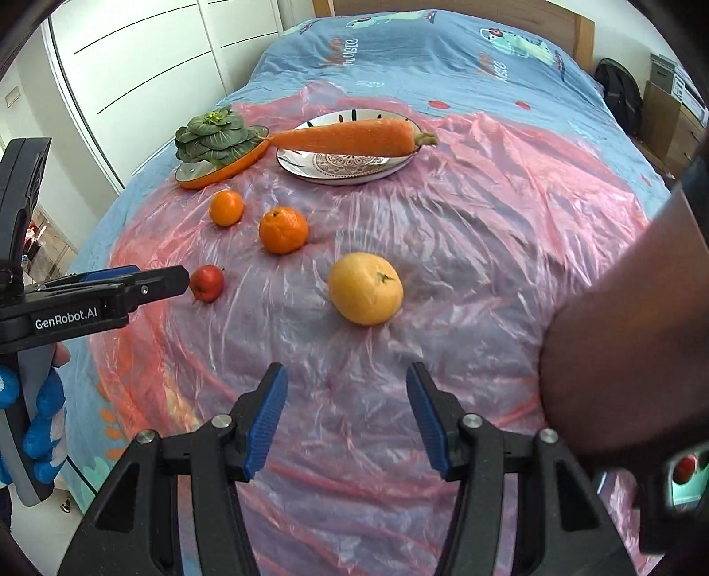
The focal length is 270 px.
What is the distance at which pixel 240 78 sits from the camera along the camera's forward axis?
98.7 cm

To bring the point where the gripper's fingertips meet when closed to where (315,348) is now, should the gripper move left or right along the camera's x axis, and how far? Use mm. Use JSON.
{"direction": "left", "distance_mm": 23}

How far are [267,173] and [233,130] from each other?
0.406ft

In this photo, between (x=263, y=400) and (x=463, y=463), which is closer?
(x=463, y=463)

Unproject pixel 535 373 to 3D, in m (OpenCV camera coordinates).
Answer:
(0.137, 0.056, 0.159)

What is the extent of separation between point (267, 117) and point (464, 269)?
0.445 metres

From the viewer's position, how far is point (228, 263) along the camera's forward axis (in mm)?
245

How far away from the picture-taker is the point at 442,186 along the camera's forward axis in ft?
0.830

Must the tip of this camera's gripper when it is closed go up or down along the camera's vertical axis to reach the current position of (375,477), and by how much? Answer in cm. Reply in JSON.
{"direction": "down", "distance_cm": 7.3}

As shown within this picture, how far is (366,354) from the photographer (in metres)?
0.181

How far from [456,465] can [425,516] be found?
105 mm

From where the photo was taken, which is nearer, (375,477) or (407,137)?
(375,477)

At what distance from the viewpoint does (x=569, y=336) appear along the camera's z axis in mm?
138

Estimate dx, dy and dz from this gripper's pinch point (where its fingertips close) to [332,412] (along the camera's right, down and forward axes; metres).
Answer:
(-0.011, 0.038, 0.035)

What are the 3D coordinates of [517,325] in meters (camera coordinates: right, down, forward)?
(0.126, 0.021, 0.172)

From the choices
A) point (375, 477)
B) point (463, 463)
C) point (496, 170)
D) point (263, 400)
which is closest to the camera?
point (463, 463)

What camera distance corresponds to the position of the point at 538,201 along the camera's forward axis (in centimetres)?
21.9

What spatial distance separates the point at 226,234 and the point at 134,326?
14.2 centimetres

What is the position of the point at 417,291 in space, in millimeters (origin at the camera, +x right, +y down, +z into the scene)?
(52, -4, 199)

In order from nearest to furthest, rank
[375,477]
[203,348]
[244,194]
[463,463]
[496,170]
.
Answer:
1. [463,463]
2. [375,477]
3. [203,348]
4. [496,170]
5. [244,194]

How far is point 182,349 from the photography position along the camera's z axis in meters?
0.201

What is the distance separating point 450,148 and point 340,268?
0.250 metres

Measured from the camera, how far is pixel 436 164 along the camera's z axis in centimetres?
28.0

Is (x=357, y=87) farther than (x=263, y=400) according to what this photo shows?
Yes

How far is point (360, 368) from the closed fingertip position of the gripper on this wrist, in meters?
0.049

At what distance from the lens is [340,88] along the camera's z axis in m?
0.400

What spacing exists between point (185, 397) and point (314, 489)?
12.2 centimetres
